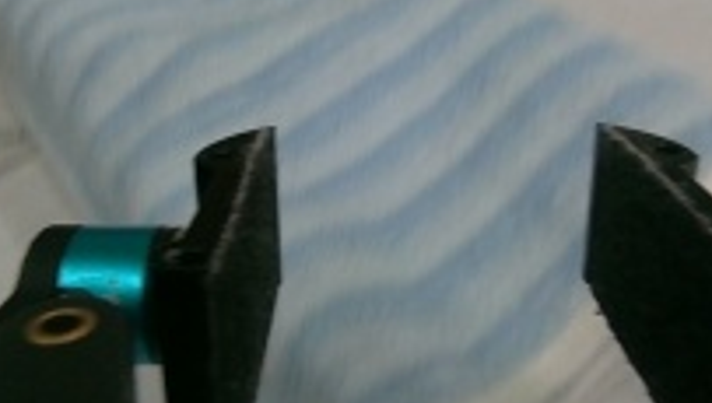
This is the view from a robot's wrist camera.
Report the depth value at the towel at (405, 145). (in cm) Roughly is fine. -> 21 centimetres
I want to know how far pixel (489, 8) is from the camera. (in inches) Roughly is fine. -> 9 inches
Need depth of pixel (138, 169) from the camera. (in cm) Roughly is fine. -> 21 centimetres
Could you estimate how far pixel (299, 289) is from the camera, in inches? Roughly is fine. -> 7 inches
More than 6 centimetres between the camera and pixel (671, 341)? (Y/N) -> Y
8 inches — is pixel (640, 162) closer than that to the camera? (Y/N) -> Y
